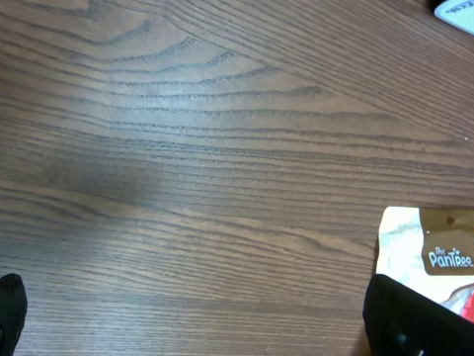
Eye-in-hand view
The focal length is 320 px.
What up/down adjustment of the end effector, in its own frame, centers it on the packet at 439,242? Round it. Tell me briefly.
Move 0.13 meters down.
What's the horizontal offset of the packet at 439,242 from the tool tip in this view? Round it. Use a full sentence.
The left/right gap between the gripper fingers and the packet at 439,242 measures 0.25 meters to the right.
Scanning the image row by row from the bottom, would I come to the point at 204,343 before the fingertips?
Yes.
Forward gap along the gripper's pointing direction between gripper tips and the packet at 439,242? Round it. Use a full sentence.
Projected onto the approach axis, the distance from the fingertips to the packet at 439,242 comes to 0.19 meters.
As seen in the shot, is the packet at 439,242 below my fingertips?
No.
